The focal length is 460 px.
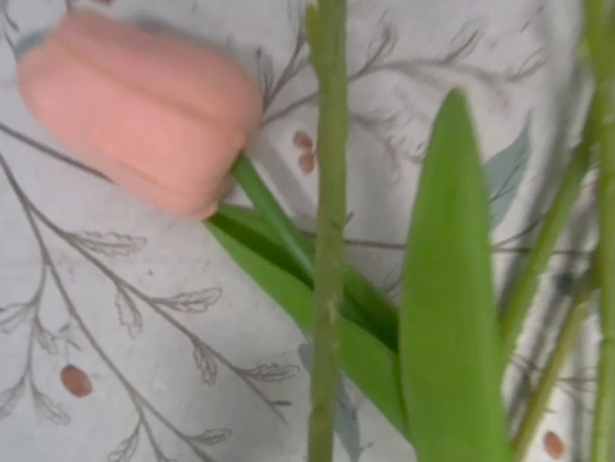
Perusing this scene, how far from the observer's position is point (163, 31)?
122mm

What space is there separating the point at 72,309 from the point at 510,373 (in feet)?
0.376

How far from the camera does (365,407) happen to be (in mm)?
117

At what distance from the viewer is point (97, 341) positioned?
111 millimetres

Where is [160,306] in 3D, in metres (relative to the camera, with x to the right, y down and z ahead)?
(-0.036, 0.018, 0.114)

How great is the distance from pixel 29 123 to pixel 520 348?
0.136 m

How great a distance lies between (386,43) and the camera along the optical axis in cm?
13.0

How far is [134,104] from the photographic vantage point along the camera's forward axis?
96 mm

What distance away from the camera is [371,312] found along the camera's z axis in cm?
11.8

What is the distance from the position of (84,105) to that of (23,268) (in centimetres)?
4.1

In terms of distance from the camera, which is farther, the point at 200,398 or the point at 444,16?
the point at 444,16

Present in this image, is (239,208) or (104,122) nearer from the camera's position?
(104,122)

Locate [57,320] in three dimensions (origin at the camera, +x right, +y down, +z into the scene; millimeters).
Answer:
(-60, 20, 110)

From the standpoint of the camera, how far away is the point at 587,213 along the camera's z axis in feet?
0.433

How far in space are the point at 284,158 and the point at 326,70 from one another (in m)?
0.024

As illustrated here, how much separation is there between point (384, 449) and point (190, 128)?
87mm

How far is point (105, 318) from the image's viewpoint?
112mm

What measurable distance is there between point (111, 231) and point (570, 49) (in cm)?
13.1

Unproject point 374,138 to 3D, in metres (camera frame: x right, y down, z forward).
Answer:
(0.018, -0.022, 0.127)

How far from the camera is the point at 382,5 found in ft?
0.430
